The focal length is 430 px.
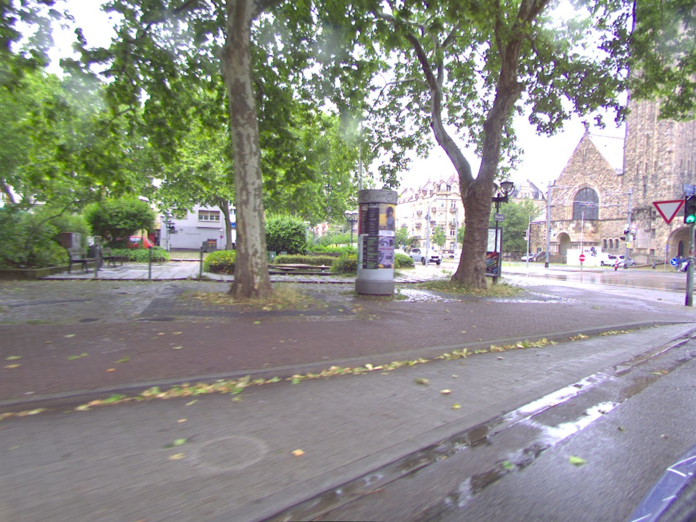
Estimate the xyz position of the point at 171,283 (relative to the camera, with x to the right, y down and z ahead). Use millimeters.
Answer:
(-5219, 638, 12579)

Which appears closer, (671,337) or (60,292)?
(671,337)

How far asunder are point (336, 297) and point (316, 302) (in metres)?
1.67

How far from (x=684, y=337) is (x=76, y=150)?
56.5 ft

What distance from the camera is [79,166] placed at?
47.1ft

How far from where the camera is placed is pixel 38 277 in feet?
40.4

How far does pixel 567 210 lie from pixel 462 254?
69756 millimetres

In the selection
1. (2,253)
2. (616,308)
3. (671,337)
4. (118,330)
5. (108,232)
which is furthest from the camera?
(108,232)

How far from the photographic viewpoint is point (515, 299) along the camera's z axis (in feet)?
41.4

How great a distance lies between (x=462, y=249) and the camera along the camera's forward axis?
46.8 ft

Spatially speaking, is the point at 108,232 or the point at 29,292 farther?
the point at 108,232

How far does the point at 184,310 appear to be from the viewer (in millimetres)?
8102

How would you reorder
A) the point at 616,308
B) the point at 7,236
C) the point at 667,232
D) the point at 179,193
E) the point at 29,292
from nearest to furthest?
the point at 29,292
the point at 616,308
the point at 7,236
the point at 179,193
the point at 667,232

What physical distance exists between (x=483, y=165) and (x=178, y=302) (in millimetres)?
9706

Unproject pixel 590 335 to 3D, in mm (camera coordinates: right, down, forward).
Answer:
(4334, 1272, 7878)

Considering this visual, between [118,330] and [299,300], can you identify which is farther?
[299,300]

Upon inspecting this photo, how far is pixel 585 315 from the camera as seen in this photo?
372 inches

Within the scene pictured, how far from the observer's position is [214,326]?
6.75 metres

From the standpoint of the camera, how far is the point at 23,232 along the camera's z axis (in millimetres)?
14344

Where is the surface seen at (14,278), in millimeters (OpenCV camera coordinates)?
(-9544, 483, 12057)

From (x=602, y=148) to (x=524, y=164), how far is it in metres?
56.9

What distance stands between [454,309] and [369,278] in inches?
105

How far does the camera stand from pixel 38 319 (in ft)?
22.9
